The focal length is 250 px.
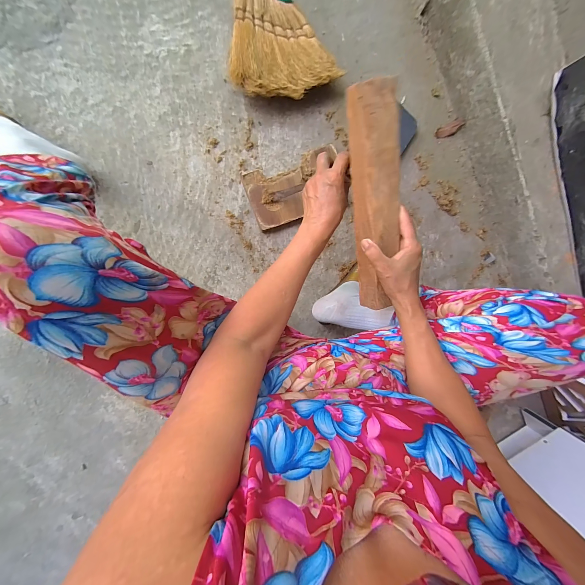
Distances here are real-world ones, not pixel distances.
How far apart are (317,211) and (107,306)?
29.6cm

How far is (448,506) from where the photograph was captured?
0.614 ft

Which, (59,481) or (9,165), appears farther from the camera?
(59,481)

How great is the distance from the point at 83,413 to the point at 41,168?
0.524 metres

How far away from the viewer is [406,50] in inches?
21.14

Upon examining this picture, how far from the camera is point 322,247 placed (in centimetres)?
38.3

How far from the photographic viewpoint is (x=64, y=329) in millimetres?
180

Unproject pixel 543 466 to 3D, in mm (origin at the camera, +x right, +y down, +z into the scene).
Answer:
(709, 491, 710)

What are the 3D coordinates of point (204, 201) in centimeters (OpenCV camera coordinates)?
(-18.7, -19.4, 53.6)

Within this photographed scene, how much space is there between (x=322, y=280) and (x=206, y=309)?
376 millimetres

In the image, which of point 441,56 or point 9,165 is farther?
point 441,56

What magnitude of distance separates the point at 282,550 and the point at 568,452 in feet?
3.043

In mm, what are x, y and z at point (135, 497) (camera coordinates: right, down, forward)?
(-98, 128, 157)

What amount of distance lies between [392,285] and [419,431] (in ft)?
0.639

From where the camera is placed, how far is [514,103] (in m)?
0.493

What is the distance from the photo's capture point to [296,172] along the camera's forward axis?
21.30 inches

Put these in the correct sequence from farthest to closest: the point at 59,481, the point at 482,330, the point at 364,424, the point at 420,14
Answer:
the point at 59,481 > the point at 420,14 > the point at 482,330 > the point at 364,424

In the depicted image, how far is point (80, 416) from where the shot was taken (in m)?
0.561

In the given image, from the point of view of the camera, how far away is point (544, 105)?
48.9cm

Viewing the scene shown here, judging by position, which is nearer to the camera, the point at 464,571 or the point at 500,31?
the point at 464,571

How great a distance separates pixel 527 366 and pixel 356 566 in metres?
0.339

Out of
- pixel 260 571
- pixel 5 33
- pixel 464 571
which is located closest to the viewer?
pixel 260 571

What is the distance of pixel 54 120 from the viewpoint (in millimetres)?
450
